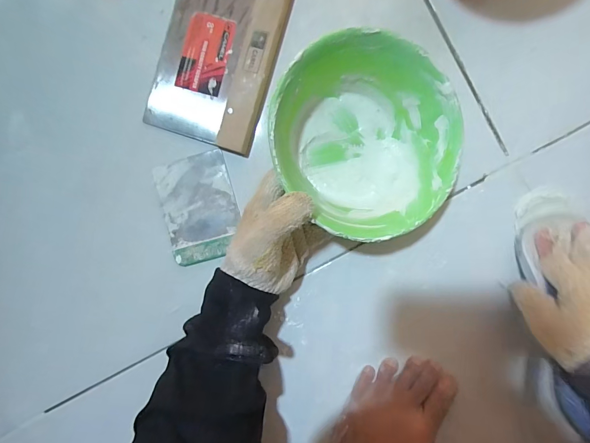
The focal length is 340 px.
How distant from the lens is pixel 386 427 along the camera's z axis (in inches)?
13.16

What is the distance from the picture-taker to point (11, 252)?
0.957 feet

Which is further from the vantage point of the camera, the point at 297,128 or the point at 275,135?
the point at 297,128

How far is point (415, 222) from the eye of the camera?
29.2 centimetres

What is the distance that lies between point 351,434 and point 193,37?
0.434 metres

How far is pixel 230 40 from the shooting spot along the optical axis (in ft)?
1.139

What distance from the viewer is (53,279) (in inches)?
14.68

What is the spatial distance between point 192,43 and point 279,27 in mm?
91

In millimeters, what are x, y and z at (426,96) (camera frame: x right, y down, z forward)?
(117, -111, 304)

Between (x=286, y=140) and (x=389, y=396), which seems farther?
(x=389, y=396)

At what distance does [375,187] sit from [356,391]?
0.696ft

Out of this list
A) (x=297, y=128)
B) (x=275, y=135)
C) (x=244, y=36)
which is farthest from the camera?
(x=244, y=36)

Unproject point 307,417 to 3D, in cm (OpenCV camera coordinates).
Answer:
(1.4, 21.1, 36.7)

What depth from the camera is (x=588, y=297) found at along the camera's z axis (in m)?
0.261

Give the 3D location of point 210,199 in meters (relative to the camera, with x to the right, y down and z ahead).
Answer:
(-0.089, -0.024, 0.362)

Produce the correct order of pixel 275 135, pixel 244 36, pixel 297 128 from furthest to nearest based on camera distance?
1. pixel 244 36
2. pixel 297 128
3. pixel 275 135

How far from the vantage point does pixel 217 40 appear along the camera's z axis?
1.143 ft

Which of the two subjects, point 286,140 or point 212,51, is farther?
point 212,51

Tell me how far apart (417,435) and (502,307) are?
0.156 meters

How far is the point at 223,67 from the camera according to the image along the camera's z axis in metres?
0.349

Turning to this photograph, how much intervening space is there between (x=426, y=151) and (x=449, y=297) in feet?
0.528

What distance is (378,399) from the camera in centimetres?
34.7

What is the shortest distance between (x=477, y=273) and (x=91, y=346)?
513 millimetres
